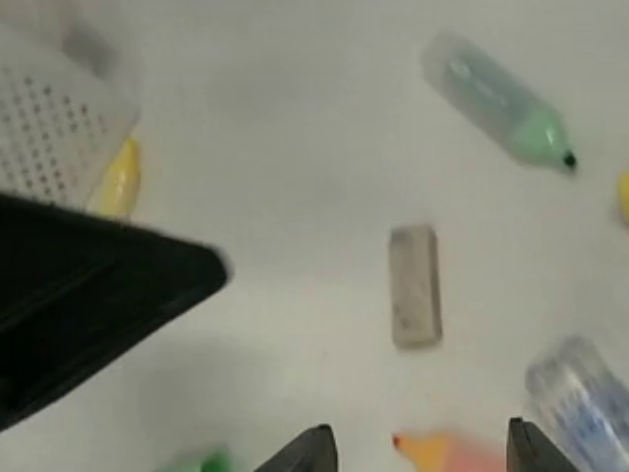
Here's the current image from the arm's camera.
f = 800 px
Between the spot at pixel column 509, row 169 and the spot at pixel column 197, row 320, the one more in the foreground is the spot at pixel column 509, row 169.
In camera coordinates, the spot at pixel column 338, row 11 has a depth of 456 millimeters.
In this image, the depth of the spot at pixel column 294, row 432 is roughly 383 millimeters.
